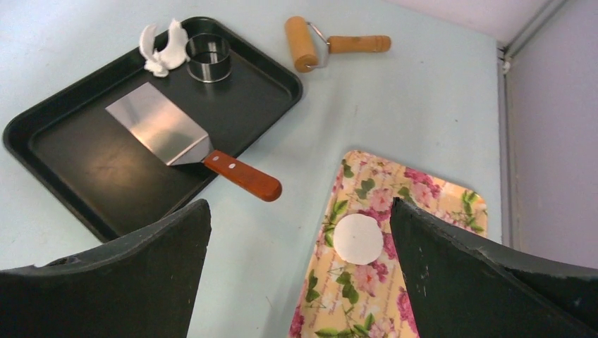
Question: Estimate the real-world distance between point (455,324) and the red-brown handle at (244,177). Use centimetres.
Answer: 26.2 centimetres

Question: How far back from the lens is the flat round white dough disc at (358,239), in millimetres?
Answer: 382 millimetres

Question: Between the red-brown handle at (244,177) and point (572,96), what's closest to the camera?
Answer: The red-brown handle at (244,177)

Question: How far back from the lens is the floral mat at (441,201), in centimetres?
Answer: 43.0 centimetres

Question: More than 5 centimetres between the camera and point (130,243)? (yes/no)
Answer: Yes

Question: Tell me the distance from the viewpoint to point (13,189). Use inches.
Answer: 14.3 inches

